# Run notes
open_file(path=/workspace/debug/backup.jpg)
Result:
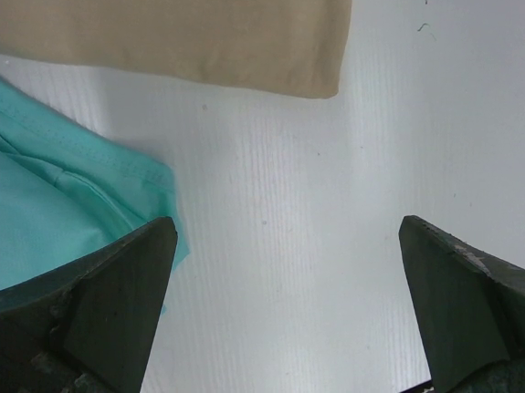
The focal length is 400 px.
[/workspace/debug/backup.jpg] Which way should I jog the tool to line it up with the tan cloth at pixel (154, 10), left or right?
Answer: left
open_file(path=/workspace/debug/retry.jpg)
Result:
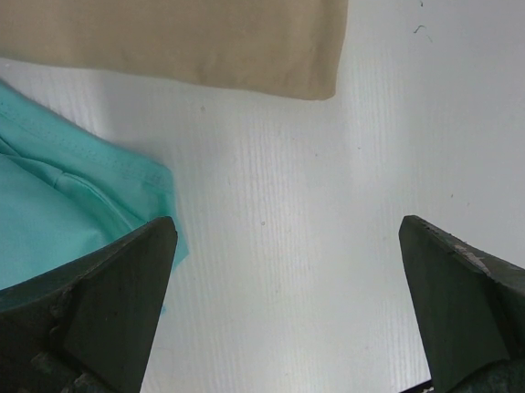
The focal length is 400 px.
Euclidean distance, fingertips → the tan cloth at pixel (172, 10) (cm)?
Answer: 13.5cm
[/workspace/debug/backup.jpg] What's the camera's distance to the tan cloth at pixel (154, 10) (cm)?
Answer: 20.5cm
